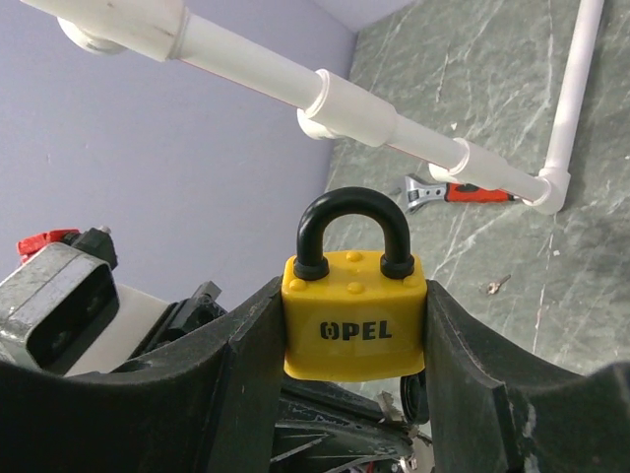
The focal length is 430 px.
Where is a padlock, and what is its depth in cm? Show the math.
Location: (351, 291)
Endpoints: (283, 284), (425, 284)
Size in pixels = 425 - 283 = 142 px
Actual size ≈ 4.3 cm
Distance = focal length * actual size / size in pixels = 430 * 4.3 / 142 = 13.0 cm
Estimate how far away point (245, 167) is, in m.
0.802
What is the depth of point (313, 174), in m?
0.893
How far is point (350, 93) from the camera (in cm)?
27.9
